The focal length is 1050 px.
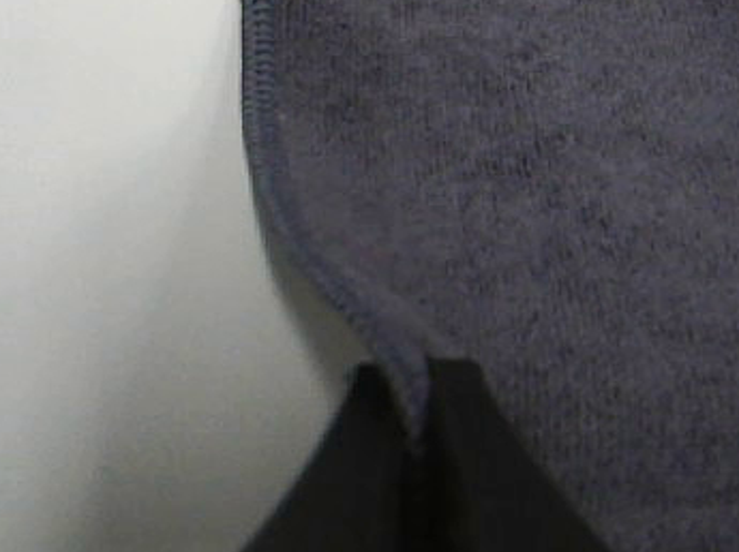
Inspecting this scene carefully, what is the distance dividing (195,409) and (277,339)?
1.6cm

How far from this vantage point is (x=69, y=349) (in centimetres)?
15.7

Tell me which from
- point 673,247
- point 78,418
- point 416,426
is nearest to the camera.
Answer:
point 416,426

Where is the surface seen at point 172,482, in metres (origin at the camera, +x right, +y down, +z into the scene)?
(-0.028, 0.029, 0.155)

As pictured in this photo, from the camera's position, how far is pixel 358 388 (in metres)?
0.111

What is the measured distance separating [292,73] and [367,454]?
9.5cm

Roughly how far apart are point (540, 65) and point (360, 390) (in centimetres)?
9.4

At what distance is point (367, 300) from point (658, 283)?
49 mm

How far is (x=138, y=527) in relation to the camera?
0.152m

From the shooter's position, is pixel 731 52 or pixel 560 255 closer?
pixel 560 255

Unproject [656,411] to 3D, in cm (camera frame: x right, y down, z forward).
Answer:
(4.3, 2.0, 16.1)

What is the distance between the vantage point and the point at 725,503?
0.522 feet

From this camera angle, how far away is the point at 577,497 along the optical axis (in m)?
0.154

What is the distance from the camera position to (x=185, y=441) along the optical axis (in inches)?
6.16

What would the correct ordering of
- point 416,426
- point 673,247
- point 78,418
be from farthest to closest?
1. point 673,247
2. point 78,418
3. point 416,426

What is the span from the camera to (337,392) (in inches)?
6.44

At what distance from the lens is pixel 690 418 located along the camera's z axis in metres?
0.162

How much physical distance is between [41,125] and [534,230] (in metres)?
0.080

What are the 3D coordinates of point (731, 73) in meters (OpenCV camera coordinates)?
(0.067, -0.037, 0.191)

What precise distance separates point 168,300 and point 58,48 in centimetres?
4.7

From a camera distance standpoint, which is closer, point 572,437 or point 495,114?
point 572,437

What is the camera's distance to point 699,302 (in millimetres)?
171

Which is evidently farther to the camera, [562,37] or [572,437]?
[562,37]
